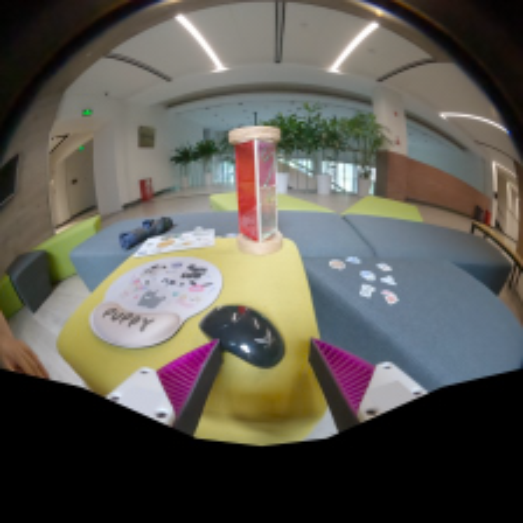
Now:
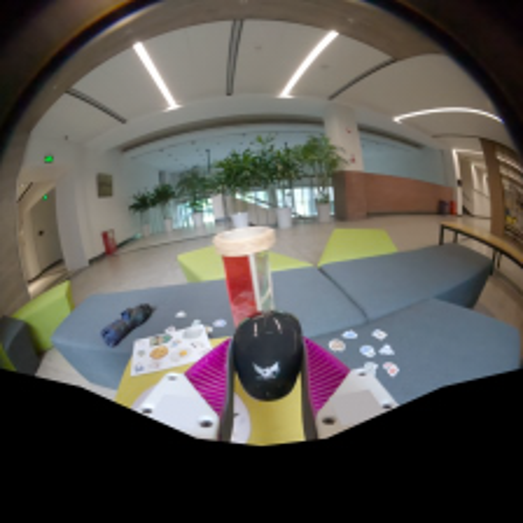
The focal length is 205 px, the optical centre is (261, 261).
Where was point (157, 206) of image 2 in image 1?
[199, 161]
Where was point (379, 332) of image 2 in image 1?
[384, 265]
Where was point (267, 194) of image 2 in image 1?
[310, 163]
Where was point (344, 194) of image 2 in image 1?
[385, 174]
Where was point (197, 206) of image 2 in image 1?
hidden
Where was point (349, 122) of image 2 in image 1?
[396, 106]
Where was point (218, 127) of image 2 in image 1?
[266, 92]
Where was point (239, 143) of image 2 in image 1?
[287, 110]
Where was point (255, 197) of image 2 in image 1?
[298, 163]
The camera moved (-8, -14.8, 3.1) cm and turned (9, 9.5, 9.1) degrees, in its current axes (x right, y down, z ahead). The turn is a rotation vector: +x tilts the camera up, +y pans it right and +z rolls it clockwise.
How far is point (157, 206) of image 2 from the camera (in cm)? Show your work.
Same point in image 1: (199, 161)
Lens distortion: too large to triangulate
Depth by eye ≈ 574.2 cm
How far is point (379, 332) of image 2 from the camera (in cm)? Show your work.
Same point in image 1: (384, 265)
Lens distortion: too large to triangulate
Depth by eye ≈ 45.3 cm
